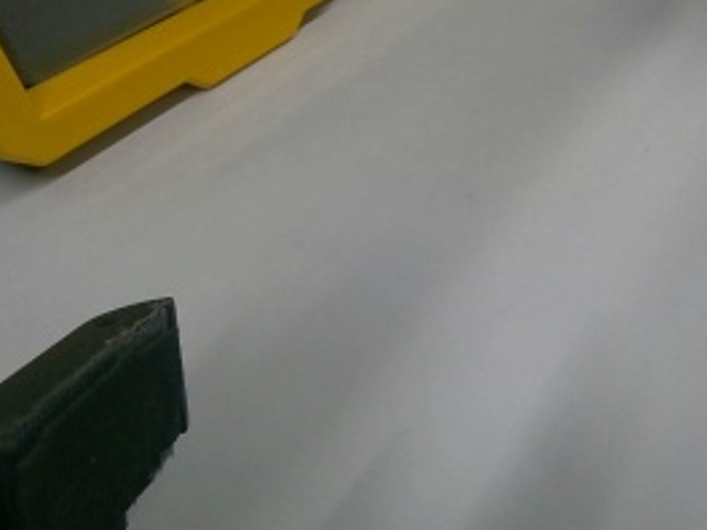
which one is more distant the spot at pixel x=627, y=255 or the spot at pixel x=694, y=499 That's the spot at pixel x=627, y=255.
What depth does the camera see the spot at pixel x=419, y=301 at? 0.175 m.
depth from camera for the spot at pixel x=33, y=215 About 0.198 m.
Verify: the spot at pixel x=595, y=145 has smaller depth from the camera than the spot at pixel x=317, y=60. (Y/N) Y
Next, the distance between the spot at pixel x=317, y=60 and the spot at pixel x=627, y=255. Around 0.154 m.
